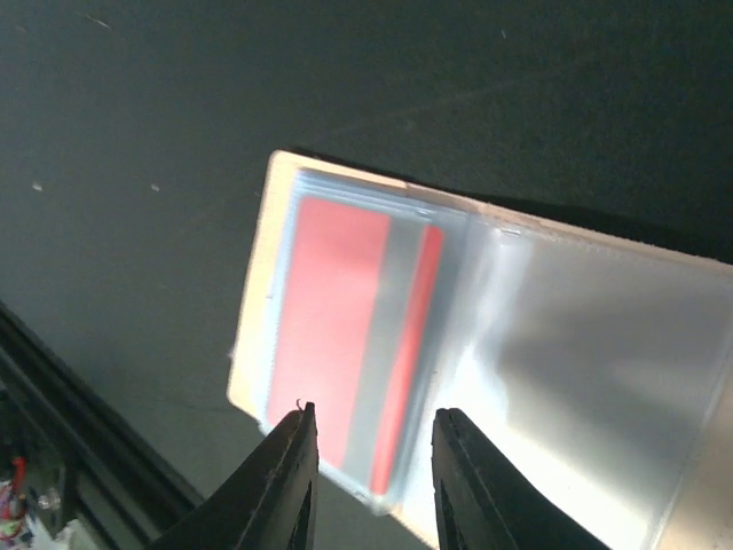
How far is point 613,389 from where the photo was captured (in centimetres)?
10.4

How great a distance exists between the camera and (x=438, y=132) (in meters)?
0.131

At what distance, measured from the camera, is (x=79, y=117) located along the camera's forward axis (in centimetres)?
26.9

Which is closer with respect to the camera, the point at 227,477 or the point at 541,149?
the point at 541,149

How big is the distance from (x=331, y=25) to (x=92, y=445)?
0.282m

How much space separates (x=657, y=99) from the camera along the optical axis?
0.325 ft

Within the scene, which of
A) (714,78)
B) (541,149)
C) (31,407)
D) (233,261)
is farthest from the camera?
(31,407)

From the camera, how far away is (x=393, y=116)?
14.0 centimetres

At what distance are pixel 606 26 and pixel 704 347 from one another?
7.6 cm

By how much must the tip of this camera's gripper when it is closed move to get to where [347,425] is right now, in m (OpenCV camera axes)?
(-0.008, 0.016, 0.053)

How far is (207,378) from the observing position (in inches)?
8.13

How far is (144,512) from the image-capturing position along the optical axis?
24.8cm

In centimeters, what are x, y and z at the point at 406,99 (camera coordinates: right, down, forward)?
(1.3, -5.4, 13.7)

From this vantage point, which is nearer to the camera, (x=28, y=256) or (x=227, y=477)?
(x=227, y=477)

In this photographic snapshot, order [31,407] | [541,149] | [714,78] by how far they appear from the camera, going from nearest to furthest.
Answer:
1. [714,78]
2. [541,149]
3. [31,407]

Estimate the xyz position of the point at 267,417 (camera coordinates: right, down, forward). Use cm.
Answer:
(-3.6, 5.3, 16.9)

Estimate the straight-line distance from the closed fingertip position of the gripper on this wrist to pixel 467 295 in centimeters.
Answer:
4.7

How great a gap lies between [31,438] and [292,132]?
1.021 feet

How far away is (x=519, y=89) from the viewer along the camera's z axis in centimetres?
11.7

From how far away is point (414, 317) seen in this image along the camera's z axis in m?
0.131

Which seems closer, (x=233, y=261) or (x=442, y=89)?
(x=442, y=89)

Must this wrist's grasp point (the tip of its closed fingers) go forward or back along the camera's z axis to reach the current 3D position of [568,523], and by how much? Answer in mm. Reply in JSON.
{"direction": "back", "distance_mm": 43}

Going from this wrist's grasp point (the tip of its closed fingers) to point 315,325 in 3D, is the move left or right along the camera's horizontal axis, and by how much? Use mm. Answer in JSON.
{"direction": "left", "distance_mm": 19}

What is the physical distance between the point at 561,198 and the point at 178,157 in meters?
0.172

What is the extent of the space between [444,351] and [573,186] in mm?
55

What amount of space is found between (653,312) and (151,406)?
23.5 centimetres

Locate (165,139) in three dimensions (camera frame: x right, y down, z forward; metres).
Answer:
(-0.095, -0.066, 0.215)
